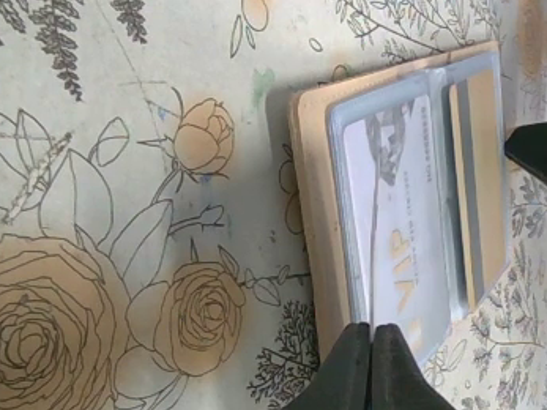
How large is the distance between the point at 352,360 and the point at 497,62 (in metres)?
0.20

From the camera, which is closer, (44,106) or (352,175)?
(44,106)

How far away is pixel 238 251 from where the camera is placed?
0.16m

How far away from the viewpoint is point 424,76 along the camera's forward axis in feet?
0.71

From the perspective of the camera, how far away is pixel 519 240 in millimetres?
326

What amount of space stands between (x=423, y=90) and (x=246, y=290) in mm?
92

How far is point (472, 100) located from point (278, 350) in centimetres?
12.8

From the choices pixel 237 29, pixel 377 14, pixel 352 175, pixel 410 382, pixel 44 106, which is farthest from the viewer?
pixel 377 14

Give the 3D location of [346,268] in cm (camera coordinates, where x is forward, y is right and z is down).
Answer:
(18.3, 2.0, 1.7)

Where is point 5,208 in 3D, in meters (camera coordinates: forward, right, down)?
(0.119, -0.043, 0.001)

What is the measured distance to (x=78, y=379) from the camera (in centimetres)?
13.0

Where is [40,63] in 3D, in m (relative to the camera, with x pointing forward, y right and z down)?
(0.124, -0.038, -0.024)

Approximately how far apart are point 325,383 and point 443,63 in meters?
0.16

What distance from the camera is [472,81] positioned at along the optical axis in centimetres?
24.9

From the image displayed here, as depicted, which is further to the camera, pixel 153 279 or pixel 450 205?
pixel 450 205

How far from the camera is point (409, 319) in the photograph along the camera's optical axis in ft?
0.70

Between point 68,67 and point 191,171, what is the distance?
0.112ft

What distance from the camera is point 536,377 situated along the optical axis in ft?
1.20

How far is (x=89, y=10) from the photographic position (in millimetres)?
131

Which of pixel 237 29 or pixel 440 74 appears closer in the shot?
pixel 237 29

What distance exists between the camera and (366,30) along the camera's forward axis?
20.6cm

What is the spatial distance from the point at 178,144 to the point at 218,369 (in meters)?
0.05

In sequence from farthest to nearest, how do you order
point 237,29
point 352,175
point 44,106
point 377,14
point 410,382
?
1. point 377,14
2. point 352,175
3. point 237,29
4. point 44,106
5. point 410,382
